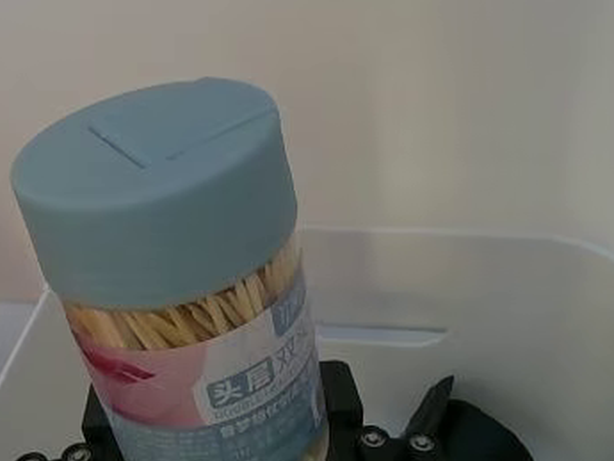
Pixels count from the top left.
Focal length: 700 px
**Question:** What depth does the camera see the surface at (41, 321) at in mm? Number only.
**Answer:** 241

**Question:** Tell me how far into the scene the surface at (75, 317) sits, measured from the camera. Use mm. Number only.
**Answer:** 119

**Question:** So which is further, the surface at (107, 374) or the surface at (565, 102)?
**Answer:** surface at (565, 102)

**Question:** The surface at (584, 271) further away than the surface at (374, 385)?
**Answer:** no

**Question:** Work out how far the surface at (365, 242) is from the camera's viewpoint. Use mm. Number only.
**Answer:** 255

**Question:** How distant is the surface at (565, 102) from the surface at (75, 317) in mm? Number only.
**Answer:** 193

**Question:** Distance between the surface at (41, 321) and the surface at (107, 374) please
Use mm. Number only.
**Answer:** 131

